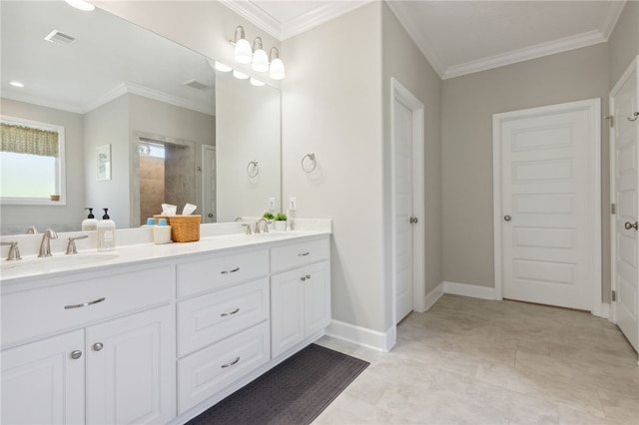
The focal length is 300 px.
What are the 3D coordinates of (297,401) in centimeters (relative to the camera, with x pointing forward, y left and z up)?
(166, 12, -105)

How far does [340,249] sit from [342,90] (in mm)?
1279

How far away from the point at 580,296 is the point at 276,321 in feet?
10.3

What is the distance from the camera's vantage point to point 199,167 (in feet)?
7.11

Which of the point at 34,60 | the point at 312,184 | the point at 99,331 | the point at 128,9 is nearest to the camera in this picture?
the point at 99,331

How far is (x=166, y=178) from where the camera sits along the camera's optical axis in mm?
1963

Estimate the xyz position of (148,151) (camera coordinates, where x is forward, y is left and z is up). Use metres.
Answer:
(1.88, 1.08, 0.39)

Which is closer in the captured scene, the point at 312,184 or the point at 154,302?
the point at 154,302

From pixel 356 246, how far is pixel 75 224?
1759 mm

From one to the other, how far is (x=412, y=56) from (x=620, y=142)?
1.89m

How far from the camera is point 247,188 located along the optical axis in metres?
2.51

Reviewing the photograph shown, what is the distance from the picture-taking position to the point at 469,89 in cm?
352

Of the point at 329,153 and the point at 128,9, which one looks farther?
the point at 329,153

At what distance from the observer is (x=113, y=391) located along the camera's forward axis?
1.17 m

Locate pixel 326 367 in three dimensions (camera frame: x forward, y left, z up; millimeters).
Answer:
(2004, -50, -1041)

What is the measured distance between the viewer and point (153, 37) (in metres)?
1.86

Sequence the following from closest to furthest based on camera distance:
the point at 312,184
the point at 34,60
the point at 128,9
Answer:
the point at 34,60 < the point at 128,9 < the point at 312,184

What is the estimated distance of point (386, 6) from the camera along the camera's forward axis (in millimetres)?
2293

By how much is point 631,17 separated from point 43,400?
13.3ft

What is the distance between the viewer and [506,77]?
3.31 metres

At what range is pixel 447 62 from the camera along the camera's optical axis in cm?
340

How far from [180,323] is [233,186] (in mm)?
1249
